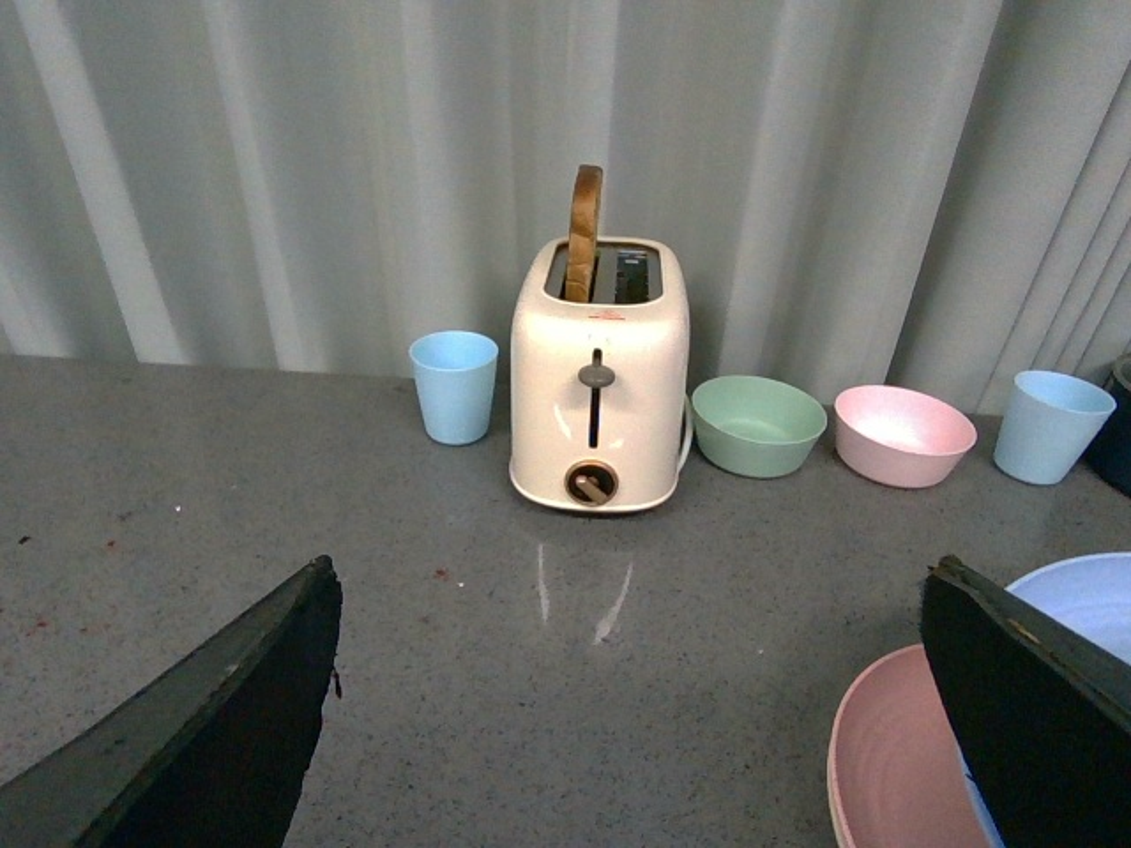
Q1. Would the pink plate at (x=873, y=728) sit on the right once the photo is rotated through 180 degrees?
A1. No

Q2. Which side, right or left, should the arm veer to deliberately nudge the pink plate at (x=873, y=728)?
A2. Right

